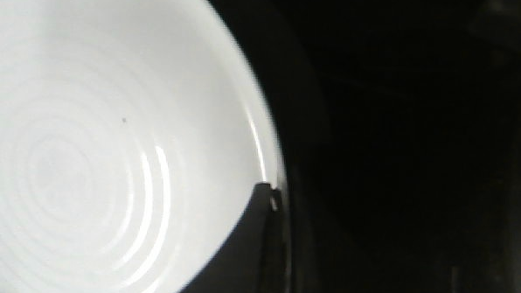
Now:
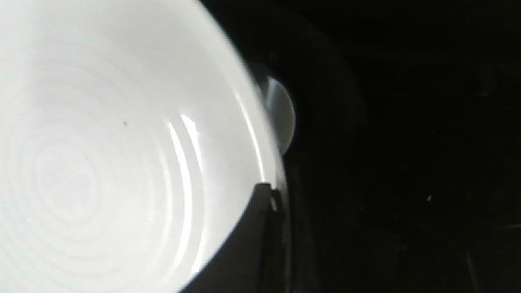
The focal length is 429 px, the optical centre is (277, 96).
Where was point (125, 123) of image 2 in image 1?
moved
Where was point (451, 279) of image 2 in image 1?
out of view
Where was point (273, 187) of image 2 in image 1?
on the gripper
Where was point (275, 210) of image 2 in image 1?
on the gripper
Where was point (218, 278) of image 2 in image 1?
on the gripper
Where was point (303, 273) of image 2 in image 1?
on the gripper
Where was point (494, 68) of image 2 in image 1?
out of view
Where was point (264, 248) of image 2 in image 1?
on the gripper
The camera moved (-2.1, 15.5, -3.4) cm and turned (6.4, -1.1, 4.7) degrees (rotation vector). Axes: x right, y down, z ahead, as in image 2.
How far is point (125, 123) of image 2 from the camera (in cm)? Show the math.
Match in image 1: it moved, so can't triangulate
Depth by eye ≈ 12.5 cm
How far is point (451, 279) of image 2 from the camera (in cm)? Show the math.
Match in image 1: out of view, so can't triangulate
Depth by eye ≈ 15.7 cm
